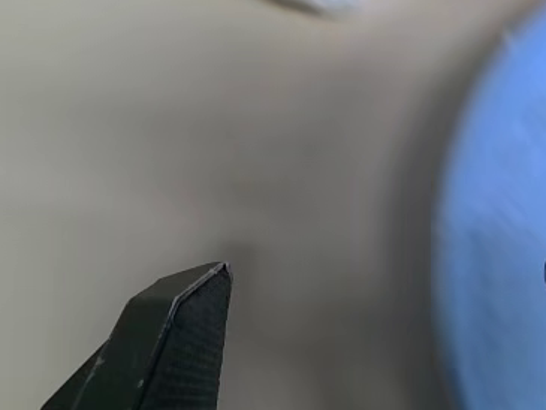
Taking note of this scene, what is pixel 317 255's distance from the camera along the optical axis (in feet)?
0.430

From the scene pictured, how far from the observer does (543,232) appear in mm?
132

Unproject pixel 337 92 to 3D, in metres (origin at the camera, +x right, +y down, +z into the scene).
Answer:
(0.017, -0.028, 0.151)

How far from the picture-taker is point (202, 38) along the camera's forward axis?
0.157 metres

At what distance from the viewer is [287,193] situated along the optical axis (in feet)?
0.454

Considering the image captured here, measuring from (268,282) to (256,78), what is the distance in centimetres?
5.5

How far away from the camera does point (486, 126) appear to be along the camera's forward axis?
135 millimetres

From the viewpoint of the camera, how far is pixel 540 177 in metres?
0.136

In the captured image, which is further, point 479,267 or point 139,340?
point 479,267

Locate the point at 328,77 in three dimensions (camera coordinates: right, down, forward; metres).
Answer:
(0.014, -0.033, 0.153)

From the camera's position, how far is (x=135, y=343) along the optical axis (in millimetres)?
71

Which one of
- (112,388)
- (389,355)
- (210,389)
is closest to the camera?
(112,388)

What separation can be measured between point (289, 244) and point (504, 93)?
0.062 m

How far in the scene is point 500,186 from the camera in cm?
13.3

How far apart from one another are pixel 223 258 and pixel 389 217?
3.9 cm

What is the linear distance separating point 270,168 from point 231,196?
1.2 centimetres

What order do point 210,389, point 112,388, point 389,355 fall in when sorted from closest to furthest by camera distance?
point 112,388 < point 210,389 < point 389,355

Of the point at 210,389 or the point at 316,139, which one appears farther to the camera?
the point at 316,139

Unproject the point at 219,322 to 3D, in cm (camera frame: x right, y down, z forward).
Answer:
(-0.9, 1.9, 9.5)

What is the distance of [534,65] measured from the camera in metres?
0.140

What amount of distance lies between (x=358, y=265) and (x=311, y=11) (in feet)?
0.239
